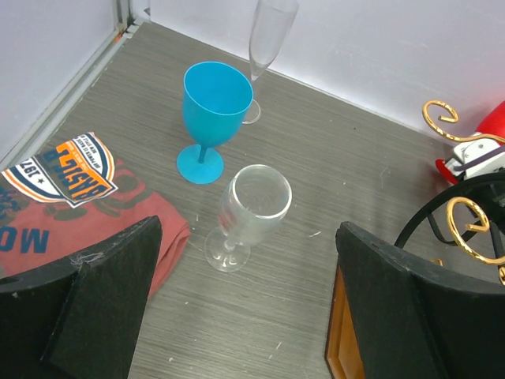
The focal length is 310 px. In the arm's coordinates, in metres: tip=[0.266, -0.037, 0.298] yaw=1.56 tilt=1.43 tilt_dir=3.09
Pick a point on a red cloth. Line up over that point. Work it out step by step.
Red cloth: pixel (41, 232)
Spot straight below the gripper: (190, 316)
Offset right in the image: about -0.178 m
Offset up in the image: about 0.073 m
Image right, in the arm's axes = (cos(yaw), sin(yaw)) = (cos(1.56), sin(1.56)) = (0.011, 1.000)
Image up, in the arm's axes = (-sin(yaw), cos(yaw)) = (-1.000, 0.011)
Move = offset right * image right + offset up * image up = -0.178 * (0.011, 1.000) + 0.073 * (-1.000, 0.011) = (-0.075, -0.177) m
Goal = tip + move = (0.266, -0.037) + (-0.075, -0.177) = (0.191, -0.214) m
Length of the move = sqrt((-0.075)^2 + (-0.177)^2) = 0.192 m
Lined up already (within 0.02 m)? 0.192 >= 0.02, so no
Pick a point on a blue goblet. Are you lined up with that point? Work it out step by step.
Blue goblet: pixel (218, 91)
Spot straight below the gripper: (190, 316)
Offset right in the image: about -0.004 m
Offset up in the image: about 0.256 m
Image right, in the arm's axes = (cos(yaw), sin(yaw)) = (cos(1.56), sin(1.56)) = (0.011, 1.000)
Image up, in the arm's axes = (-sin(yaw), cos(yaw)) = (-1.000, 0.011)
Move = offset right * image right + offset up * image up = -0.004 * (0.011, 1.000) + 0.256 * (-1.000, 0.011) = (-0.256, -0.001) m
Goal = tip + move = (0.266, -0.037) + (-0.256, -0.001) = (0.010, -0.038) m
Length of the move = sqrt((-0.256)^2 + (-0.001)^2) = 0.256 m
Lined up (within 0.02 m)? 0.256 >= 0.02, so no
